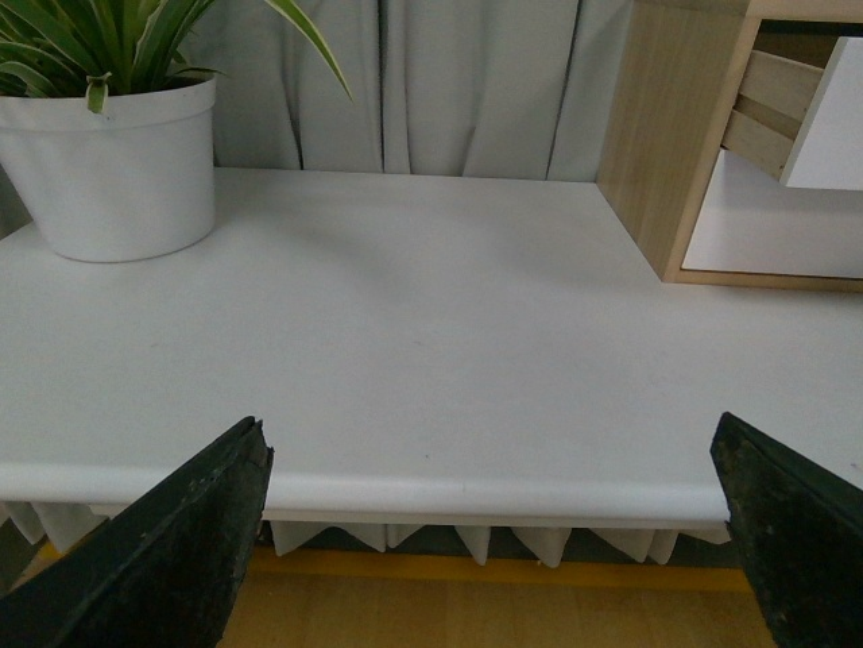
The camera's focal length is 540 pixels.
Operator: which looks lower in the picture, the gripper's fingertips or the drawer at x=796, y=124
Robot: the gripper's fingertips
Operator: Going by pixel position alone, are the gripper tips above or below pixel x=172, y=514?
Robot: above
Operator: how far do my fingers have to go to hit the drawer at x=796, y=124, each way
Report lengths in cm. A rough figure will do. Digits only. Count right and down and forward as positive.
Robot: (21, -2, 26)
